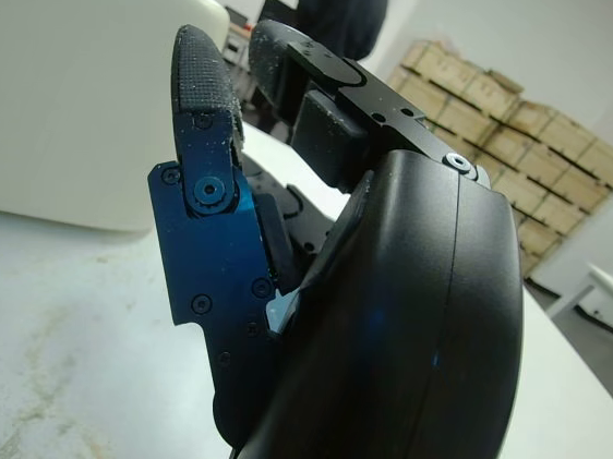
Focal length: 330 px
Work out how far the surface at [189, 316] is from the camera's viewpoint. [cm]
6.8 centimeters
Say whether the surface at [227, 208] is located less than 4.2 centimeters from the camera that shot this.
nope
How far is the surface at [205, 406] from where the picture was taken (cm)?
17.8 centimeters
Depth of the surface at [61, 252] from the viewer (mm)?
204 millimeters
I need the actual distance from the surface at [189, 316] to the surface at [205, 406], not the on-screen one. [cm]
13.8 centimeters
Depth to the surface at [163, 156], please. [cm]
20.4 centimeters
